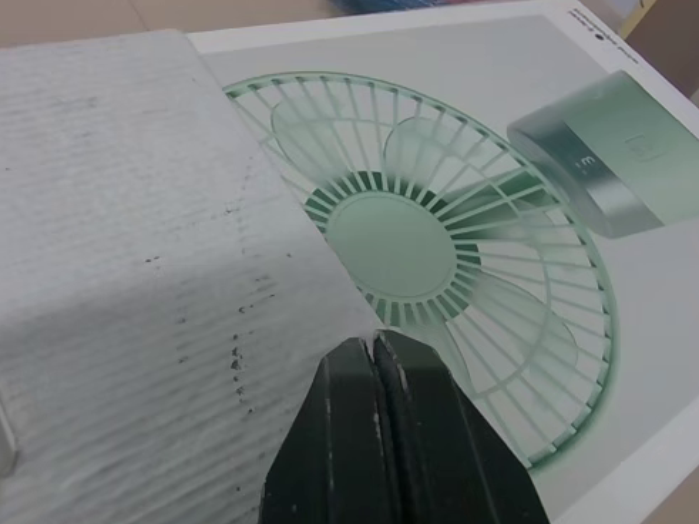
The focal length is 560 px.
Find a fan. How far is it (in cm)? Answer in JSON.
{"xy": [456, 238], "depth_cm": 12.7}
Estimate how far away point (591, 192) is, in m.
0.150
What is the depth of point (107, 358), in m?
0.092
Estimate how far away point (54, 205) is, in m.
0.106
